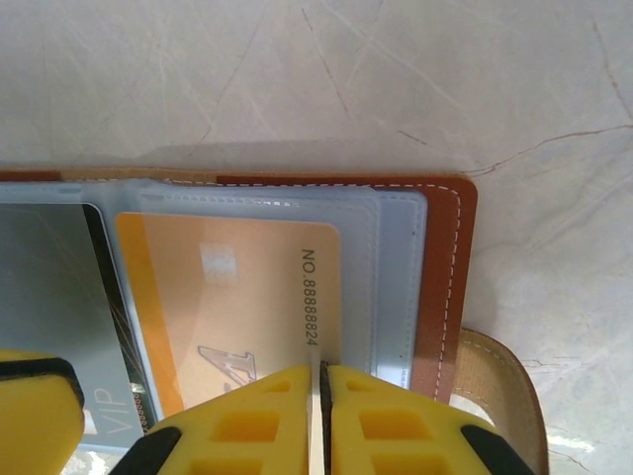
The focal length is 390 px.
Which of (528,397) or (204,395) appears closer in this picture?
(528,397)

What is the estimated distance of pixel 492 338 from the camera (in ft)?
0.323

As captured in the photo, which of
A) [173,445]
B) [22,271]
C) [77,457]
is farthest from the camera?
[77,457]

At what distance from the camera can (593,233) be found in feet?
0.281

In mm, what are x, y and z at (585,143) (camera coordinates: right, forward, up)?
(56, 79, 19)

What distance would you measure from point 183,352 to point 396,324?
57 mm

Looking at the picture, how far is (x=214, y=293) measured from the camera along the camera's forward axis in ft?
0.311

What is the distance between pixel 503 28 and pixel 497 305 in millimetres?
62

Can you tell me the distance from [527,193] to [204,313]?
8.1cm

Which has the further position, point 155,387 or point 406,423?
point 155,387

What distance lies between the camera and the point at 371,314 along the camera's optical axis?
0.092 metres

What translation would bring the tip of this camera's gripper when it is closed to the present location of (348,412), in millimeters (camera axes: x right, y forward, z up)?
(5, -26, 5)

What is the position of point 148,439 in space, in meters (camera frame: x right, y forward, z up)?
(-0.025, 0.059, -0.031)

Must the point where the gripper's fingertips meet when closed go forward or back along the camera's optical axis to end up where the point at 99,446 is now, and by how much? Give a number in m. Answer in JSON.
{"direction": "forward", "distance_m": 0.038}

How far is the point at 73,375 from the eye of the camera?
0.312ft

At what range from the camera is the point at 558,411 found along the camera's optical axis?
106mm

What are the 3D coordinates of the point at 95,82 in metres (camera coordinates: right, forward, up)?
(-0.051, 0.091, 0.037)

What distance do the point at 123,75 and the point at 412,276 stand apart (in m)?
0.081

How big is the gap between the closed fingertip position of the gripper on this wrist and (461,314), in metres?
0.038

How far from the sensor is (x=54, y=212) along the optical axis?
9.8cm

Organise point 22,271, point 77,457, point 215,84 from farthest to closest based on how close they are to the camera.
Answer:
point 77,457 → point 22,271 → point 215,84

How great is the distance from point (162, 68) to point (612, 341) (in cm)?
12.6

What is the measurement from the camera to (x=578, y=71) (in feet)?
0.244

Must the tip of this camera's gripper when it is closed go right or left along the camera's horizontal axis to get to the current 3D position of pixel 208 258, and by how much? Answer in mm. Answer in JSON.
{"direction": "left", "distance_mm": 26}

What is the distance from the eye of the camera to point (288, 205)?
0.084 m

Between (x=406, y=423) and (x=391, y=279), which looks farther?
(x=391, y=279)
